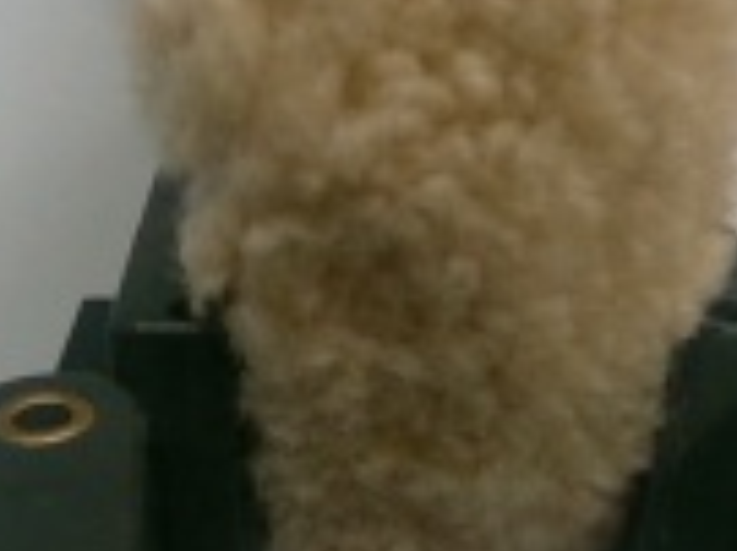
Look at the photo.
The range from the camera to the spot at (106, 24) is 7.8 in.
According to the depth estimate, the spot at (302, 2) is 3.0 in from the camera.
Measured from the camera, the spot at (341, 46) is 3.0 in away.
